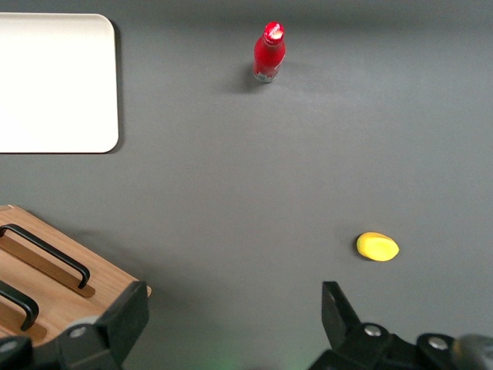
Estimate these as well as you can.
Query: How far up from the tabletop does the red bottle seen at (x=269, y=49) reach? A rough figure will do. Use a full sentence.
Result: The red bottle seen at (x=269, y=49) stands 7 inches high.
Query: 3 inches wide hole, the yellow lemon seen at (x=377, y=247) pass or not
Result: Yes
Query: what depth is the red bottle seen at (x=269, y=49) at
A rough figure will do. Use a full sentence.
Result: Judging by eye, the red bottle seen at (x=269, y=49) is 18 inches from the camera.
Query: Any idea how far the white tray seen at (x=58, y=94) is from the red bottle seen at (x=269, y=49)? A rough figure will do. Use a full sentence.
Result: The red bottle seen at (x=269, y=49) lies at a distance from the white tray seen at (x=58, y=94) of about 17 inches.
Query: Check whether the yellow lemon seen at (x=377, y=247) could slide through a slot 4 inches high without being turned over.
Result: Yes
